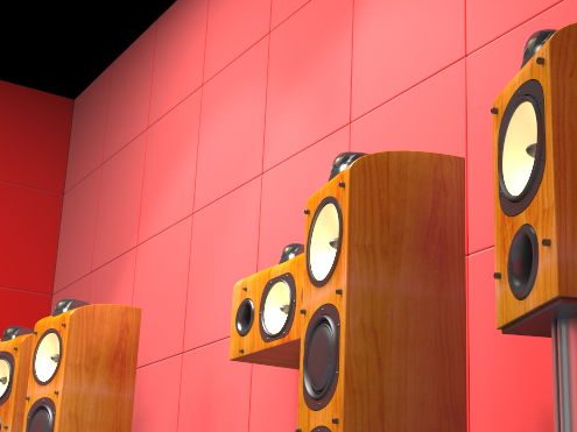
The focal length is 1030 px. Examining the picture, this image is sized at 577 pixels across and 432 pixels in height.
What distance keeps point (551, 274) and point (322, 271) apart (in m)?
0.66

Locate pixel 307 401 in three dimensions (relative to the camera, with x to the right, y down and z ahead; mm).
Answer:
(33, 323, 1795)

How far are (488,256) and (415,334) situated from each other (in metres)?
0.58

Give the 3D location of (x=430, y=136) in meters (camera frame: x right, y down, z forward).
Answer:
(0.35, -0.20, 2.53)

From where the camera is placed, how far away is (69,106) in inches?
206

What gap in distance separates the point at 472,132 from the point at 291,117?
0.91 m

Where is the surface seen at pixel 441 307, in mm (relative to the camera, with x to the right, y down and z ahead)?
(263, 158, 1760)

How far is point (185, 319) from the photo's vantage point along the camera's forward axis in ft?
11.7

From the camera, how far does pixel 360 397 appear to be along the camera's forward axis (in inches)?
65.4

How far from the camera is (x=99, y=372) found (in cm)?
298

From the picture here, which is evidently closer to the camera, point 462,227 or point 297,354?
point 462,227

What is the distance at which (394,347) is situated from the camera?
1.71 meters

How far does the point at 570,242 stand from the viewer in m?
1.24

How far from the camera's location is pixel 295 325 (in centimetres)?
246

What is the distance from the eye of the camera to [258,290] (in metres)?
2.66

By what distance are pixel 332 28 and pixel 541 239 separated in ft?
6.23

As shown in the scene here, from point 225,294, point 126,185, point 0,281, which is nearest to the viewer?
point 225,294

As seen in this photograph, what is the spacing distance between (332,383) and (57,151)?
12.1 feet

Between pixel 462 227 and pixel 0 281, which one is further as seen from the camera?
pixel 0 281

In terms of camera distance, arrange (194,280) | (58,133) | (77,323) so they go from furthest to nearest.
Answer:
(58,133) > (194,280) > (77,323)

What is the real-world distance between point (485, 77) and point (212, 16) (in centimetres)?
174

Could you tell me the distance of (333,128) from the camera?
2956mm

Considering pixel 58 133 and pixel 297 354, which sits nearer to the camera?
pixel 297 354
